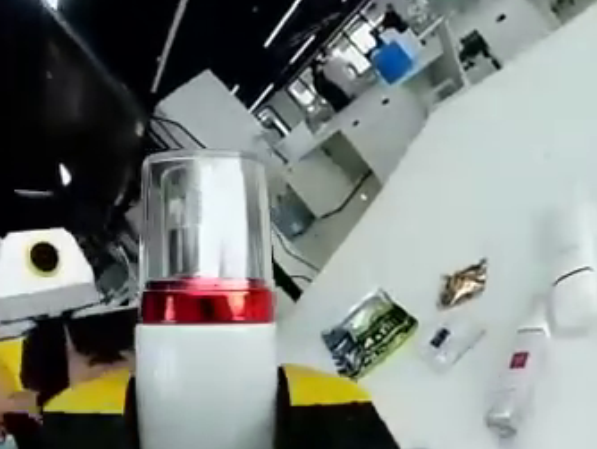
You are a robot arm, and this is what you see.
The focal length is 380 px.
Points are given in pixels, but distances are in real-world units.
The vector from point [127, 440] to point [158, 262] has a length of 2 inches.
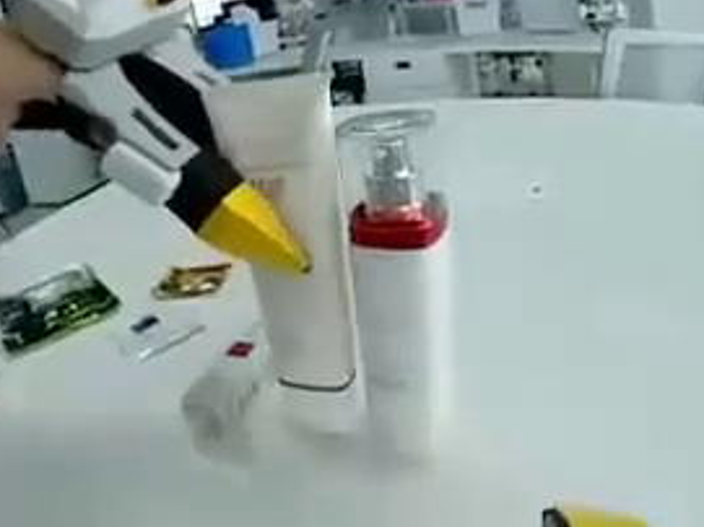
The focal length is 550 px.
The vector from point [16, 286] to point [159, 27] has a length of 18 inches.
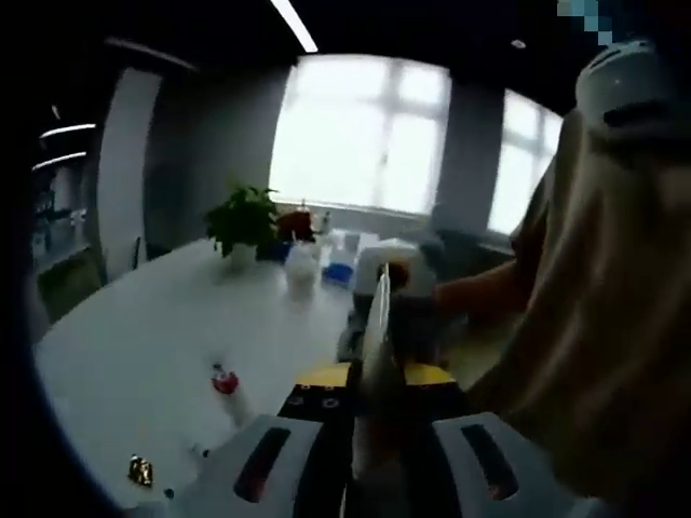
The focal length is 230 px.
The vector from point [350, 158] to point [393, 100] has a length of 30 inches.
